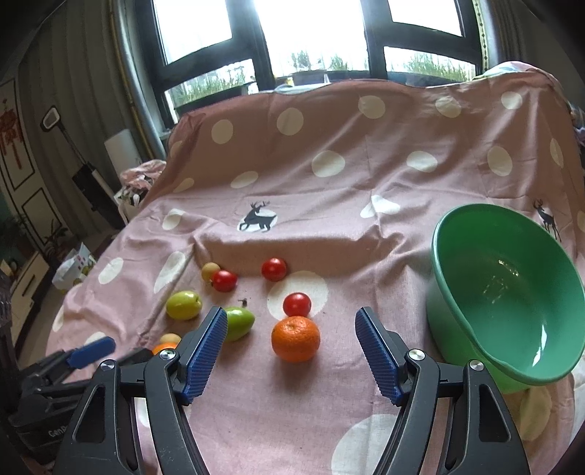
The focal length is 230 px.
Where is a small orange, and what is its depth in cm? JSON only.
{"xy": [295, 338], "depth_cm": 17.3}
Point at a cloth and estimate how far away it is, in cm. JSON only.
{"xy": [328, 175], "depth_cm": 41.5}
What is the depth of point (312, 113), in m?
0.461
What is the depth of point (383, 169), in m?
0.390
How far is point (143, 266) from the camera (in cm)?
33.3
